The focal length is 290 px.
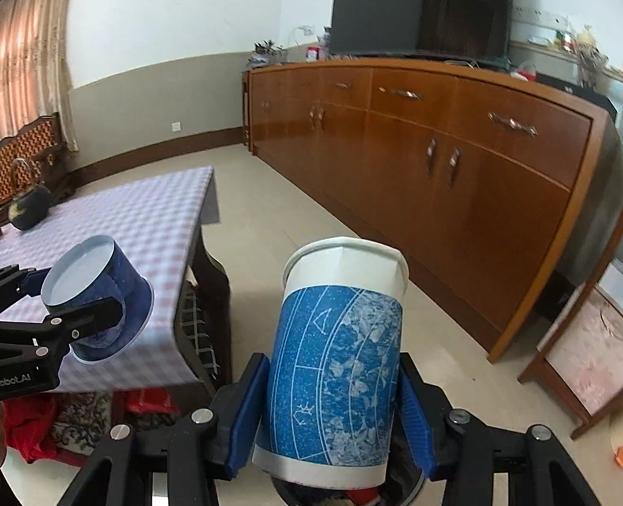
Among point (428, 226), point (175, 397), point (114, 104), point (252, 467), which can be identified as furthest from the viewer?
point (114, 104)

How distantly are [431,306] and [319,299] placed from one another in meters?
0.923

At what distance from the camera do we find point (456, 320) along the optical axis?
0.838 meters

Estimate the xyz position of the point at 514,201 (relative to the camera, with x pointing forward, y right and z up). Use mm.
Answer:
(570, 483, 139)

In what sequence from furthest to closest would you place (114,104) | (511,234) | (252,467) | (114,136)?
(114,136) > (114,104) > (511,234) > (252,467)

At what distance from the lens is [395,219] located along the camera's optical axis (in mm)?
1005

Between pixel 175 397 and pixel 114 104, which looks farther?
pixel 114 104

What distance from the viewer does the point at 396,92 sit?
32.11 inches

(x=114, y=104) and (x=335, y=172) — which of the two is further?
(x=114, y=104)

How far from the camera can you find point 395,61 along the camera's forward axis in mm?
770

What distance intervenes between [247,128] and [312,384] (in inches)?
104.91

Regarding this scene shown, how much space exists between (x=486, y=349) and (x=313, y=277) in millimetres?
878

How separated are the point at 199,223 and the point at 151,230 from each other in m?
0.090

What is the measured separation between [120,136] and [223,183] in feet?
4.601

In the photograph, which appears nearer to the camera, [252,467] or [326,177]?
[252,467]

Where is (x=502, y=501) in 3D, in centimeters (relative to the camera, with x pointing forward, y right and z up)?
(36.2, 43.2, -55.3)

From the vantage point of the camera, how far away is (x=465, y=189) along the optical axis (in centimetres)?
69.8

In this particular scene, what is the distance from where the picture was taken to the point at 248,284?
99.6 centimetres

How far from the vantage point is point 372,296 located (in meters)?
0.093

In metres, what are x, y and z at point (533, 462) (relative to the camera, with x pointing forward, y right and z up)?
(0.041, 0.055, -0.050)

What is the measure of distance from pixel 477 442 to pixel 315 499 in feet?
1.791

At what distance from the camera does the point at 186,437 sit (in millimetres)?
59

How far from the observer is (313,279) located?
0.326ft
